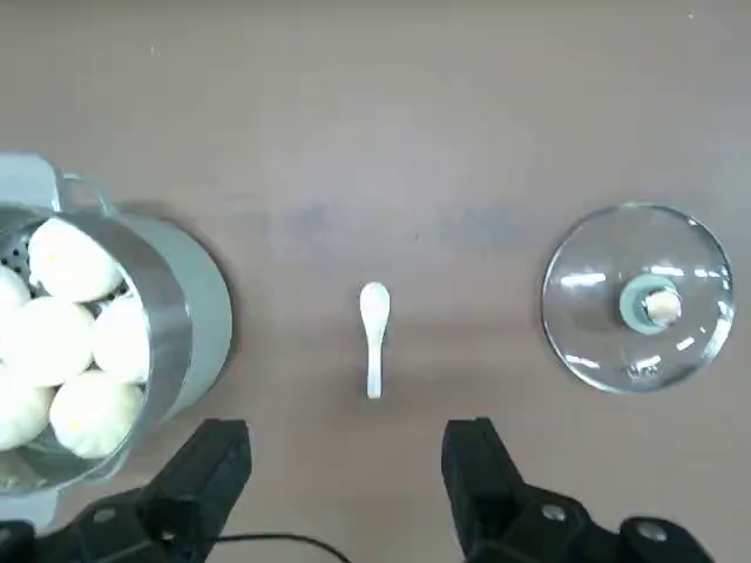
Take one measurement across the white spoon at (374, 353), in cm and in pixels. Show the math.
Physical span ≈ 14.2 cm
Endpoints: (374, 283), (374, 398)
Span in the image = 398 - 283 = 115 px
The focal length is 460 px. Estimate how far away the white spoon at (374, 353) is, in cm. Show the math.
Distance = focal length * physical span / span in the image = 460 * 14.2 / 115 = 56.8 cm
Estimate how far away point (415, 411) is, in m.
0.57
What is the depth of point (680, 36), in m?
0.54
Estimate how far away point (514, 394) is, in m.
0.57
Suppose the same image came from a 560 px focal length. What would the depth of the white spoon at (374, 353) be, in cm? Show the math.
Distance = focal length * physical span / span in the image = 560 * 14.2 / 115 = 69.1 cm
